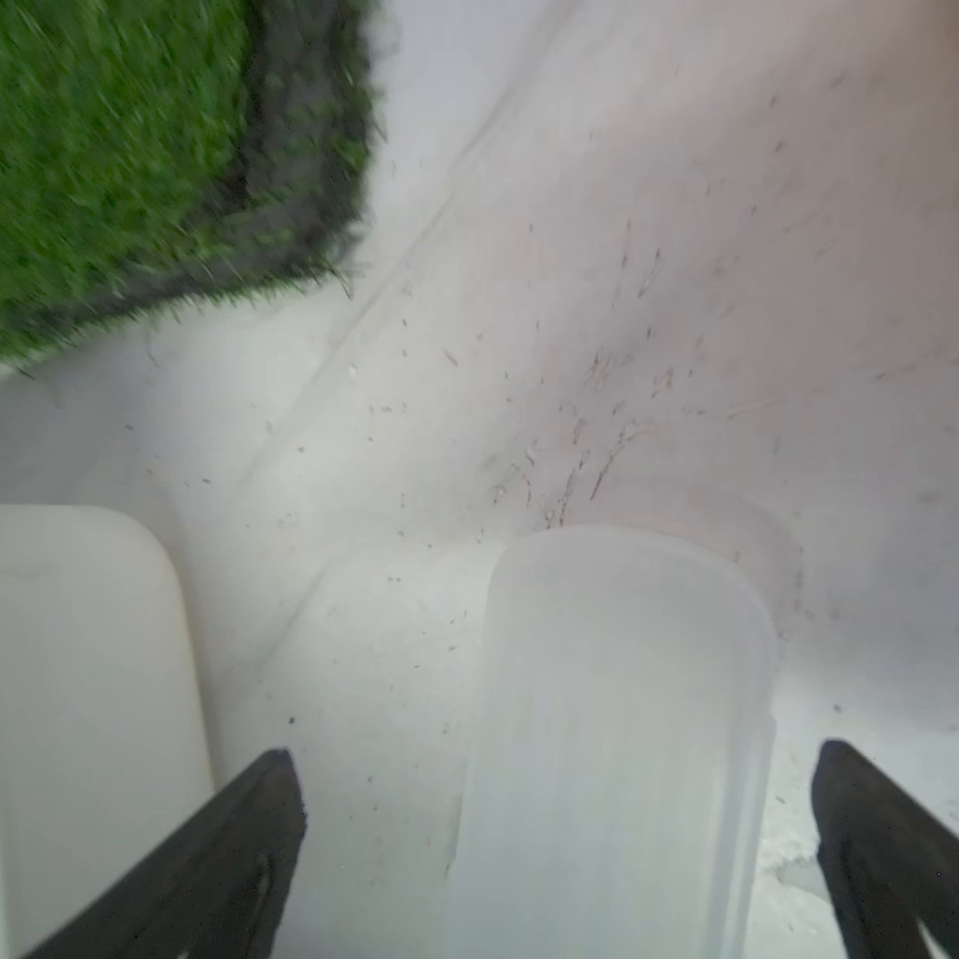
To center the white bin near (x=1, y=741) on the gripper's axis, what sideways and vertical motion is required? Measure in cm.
14.4 cm left / 3.4 cm down
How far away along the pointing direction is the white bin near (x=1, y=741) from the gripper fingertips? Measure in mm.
32 mm
